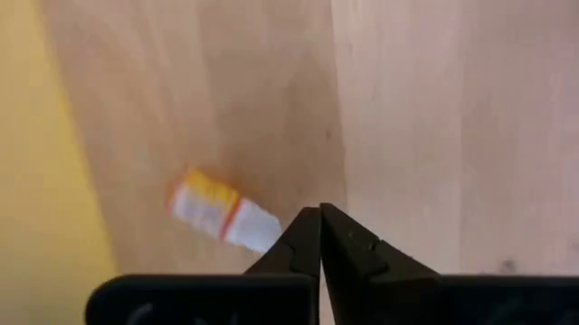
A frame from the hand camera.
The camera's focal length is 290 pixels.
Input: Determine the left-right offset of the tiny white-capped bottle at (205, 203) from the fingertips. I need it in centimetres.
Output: 4.3 cm left.
